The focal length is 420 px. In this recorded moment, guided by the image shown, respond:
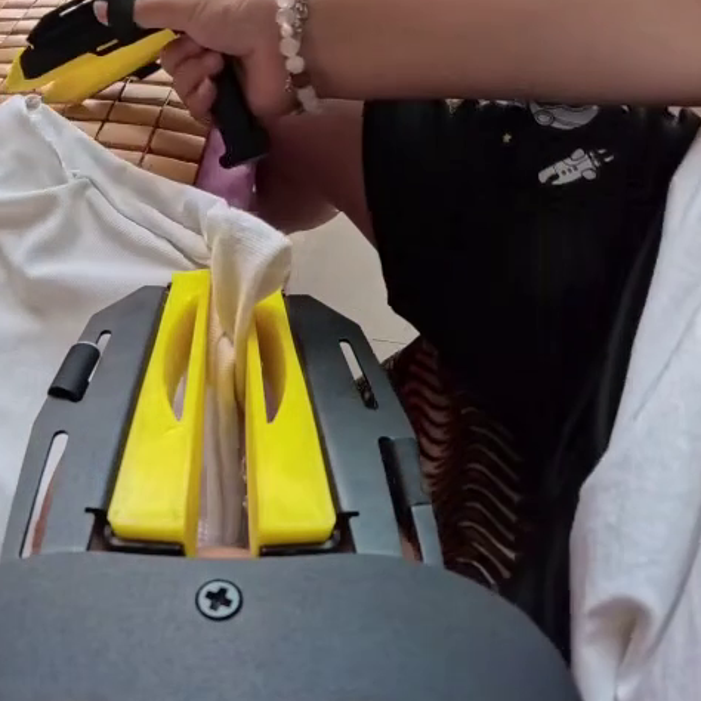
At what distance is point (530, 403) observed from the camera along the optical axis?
11.30 inches

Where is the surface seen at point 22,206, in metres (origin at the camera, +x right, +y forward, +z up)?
(-0.234, 0.224, 0.099)

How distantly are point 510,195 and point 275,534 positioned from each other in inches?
9.28

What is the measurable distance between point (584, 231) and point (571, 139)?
54mm

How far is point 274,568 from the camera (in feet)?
0.18

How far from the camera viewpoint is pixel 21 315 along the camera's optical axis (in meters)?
0.21

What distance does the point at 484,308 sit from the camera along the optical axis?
27.7 centimetres

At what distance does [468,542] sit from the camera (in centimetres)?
31.0

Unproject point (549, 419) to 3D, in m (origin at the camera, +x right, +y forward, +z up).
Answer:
(0.136, 0.276, -0.049)

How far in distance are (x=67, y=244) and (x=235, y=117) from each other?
0.481 feet

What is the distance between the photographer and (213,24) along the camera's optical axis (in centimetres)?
16.1

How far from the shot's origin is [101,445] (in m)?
0.07

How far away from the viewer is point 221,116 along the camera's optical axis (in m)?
0.21

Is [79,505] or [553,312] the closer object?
[79,505]

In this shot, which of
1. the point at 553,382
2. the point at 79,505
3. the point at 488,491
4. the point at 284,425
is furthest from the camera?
the point at 488,491

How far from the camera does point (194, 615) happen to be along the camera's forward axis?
0.05 m

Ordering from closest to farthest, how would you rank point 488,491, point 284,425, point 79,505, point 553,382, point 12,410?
point 79,505
point 284,425
point 12,410
point 553,382
point 488,491

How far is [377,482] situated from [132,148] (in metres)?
0.32

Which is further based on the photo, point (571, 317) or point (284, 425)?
point (571, 317)

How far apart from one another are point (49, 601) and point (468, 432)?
32.5 cm

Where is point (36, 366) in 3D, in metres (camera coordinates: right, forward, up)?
(-0.190, 0.208, -0.017)

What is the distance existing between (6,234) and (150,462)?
0.890 ft
